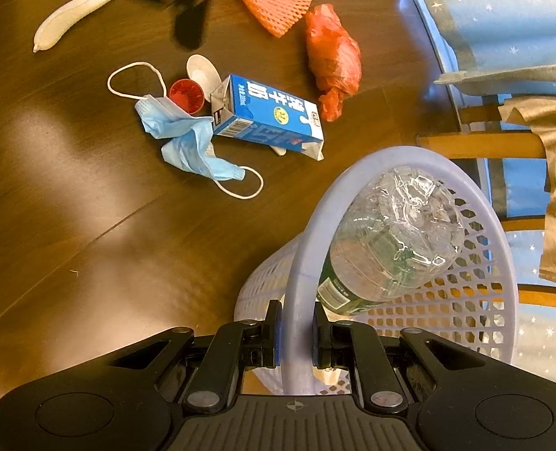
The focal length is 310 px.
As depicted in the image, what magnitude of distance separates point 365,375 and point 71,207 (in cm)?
24.8

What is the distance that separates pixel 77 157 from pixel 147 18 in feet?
0.51

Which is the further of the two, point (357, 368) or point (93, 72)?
point (93, 72)

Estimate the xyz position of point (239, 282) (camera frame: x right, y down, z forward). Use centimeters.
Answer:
(-4.1, 5.9, 31.9)

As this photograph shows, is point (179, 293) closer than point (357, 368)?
No

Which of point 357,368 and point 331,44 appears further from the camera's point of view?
point 331,44

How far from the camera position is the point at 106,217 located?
235 millimetres

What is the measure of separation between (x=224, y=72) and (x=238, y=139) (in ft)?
0.25

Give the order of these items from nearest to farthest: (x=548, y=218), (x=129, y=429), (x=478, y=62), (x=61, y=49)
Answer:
(x=129, y=429) < (x=61, y=49) < (x=548, y=218) < (x=478, y=62)

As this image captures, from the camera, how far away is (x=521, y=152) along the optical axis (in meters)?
0.40

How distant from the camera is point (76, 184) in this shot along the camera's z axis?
0.710 feet

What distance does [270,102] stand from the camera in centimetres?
28.1

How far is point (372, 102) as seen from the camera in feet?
1.54

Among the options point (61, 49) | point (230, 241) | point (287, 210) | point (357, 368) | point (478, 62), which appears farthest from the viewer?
point (478, 62)

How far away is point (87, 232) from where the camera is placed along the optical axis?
0.736 ft

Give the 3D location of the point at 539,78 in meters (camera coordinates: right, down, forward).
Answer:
(0.464, -0.273, 0.364)

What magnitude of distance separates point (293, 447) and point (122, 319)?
0.814 feet

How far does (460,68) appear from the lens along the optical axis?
648mm

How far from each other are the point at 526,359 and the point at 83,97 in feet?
4.56

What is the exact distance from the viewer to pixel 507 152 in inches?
16.72

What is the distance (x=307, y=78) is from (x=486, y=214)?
28.5 centimetres

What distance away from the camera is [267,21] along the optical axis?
1.012 ft

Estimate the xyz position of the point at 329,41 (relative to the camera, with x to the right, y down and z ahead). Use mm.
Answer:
(60, -226, 331)
